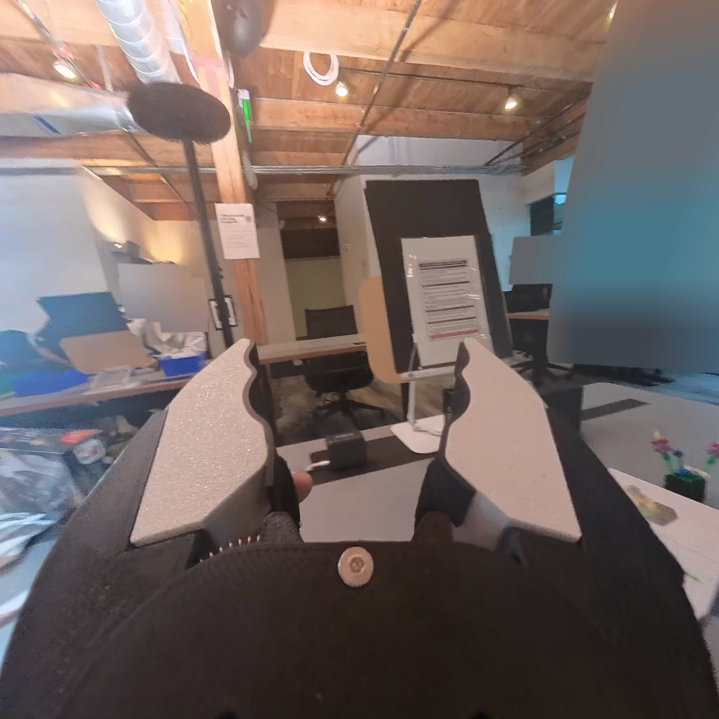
How much distance separates the camera from the black pot at (686, 472)? (Unit: m) Round it. Reply in plain English. The depth of the black pot at (686, 472) is 0.4 metres.
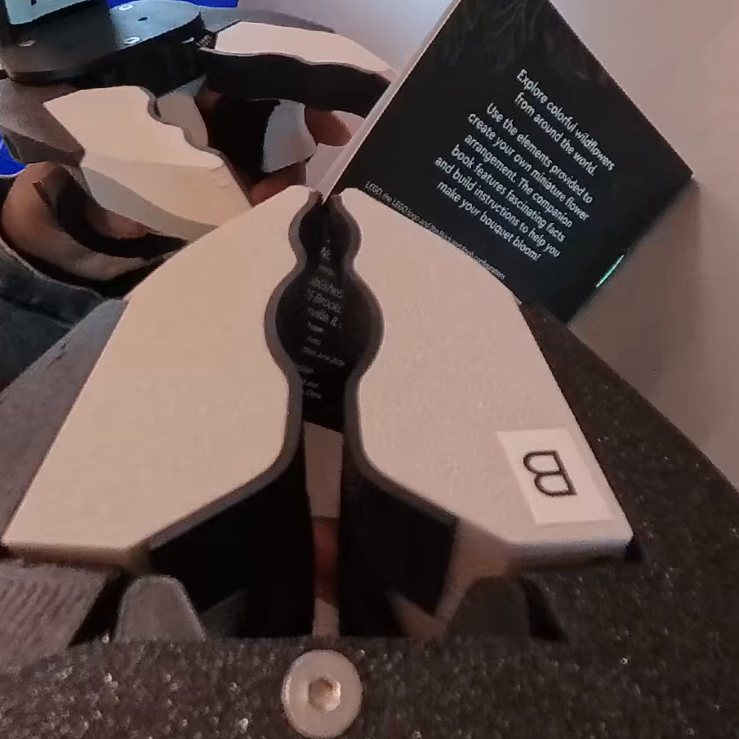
How much distance separates the camera from the spot at pixel (595, 14)? (Unit: m) Round it. Reply in plain English. The depth of the spot at pixel (595, 14) is 0.2 metres.
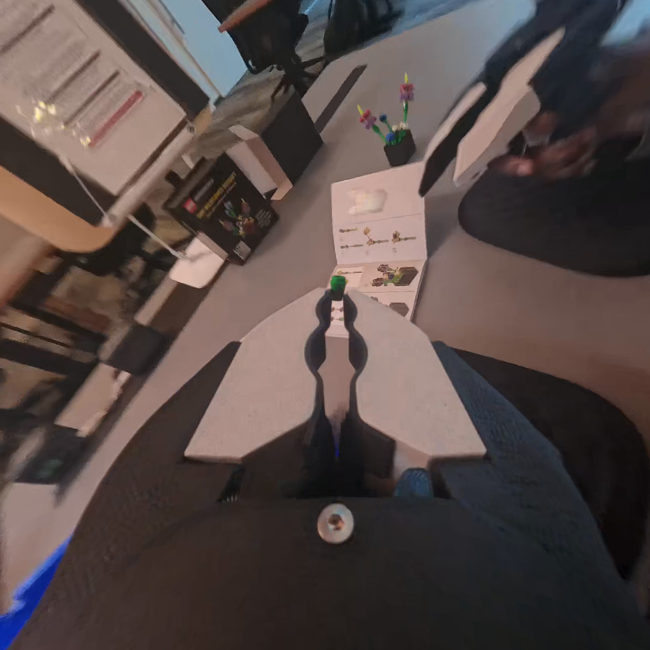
How much distance separates the camera from the booklet at (379, 235)? (Unit: m) Round it. Reply in plain English. The depth of the booklet at (379, 235) is 0.3 metres.
